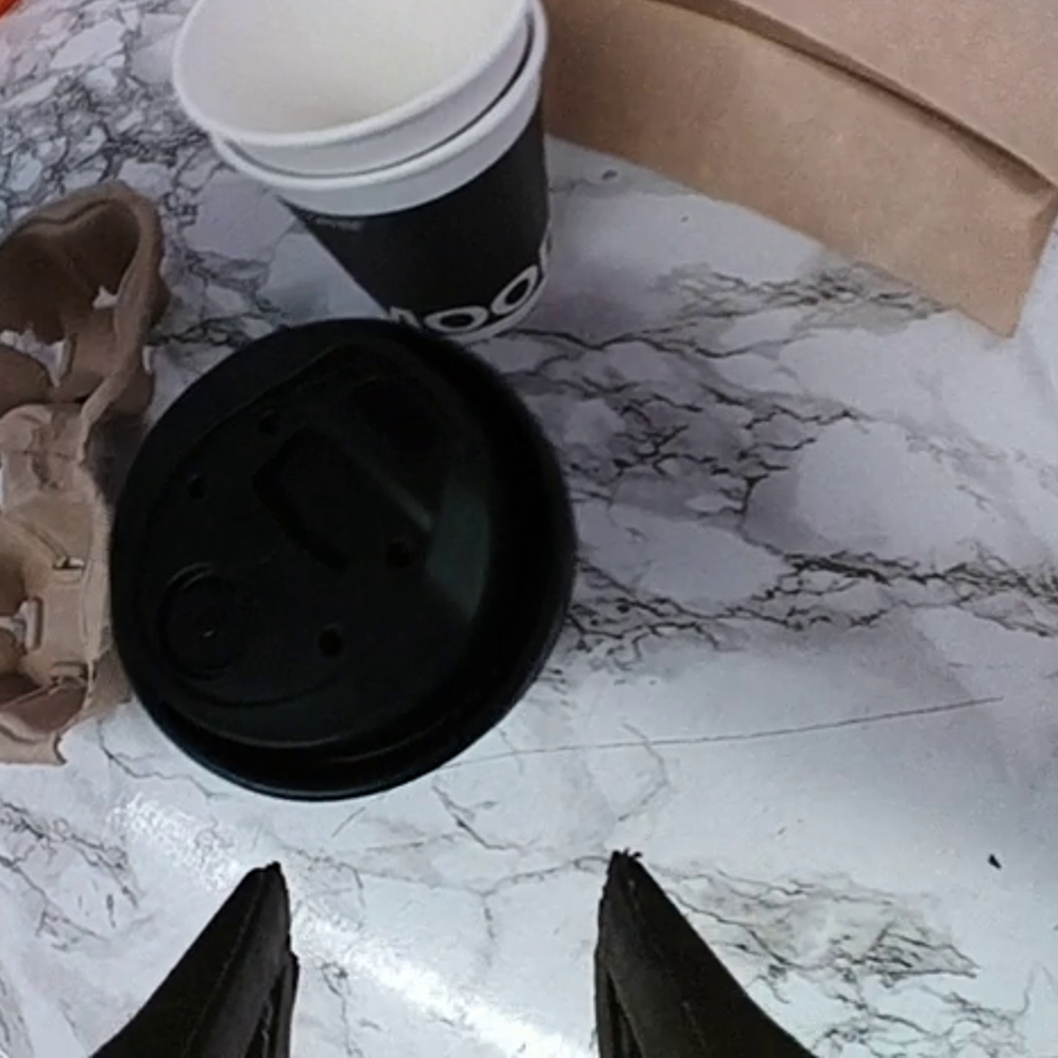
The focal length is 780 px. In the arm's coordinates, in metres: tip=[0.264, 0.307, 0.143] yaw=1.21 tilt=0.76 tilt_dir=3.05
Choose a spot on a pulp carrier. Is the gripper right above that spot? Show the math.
Pulp carrier: pixel (35, 501)
Going straight down, the gripper lands at: (549, 803)
Error right in the picture ≈ -0.166 m
Error up in the picture ≈ 0.094 m
Picture right, in the arm's axes = (cos(yaw), sin(yaw)) = (cos(1.21), sin(1.21)) = (0.353, 0.936)
Picture up, in the arm's axes = (-sin(yaw), cos(yaw)) = (-0.936, 0.353)
Move = error right · picture right + error up · picture up = -0.166 · (0.353, 0.936) + 0.094 · (-0.936, 0.353) = (-0.147, -0.122) m
Target = tip + move = (0.264, 0.307) + (-0.147, -0.122) = (0.117, 0.185) m
Length of the move = √((-0.147)² + (-0.122)²) = 0.191 m
Lined up (within 0.02 m)? 0.191 ≥ 0.02, so no
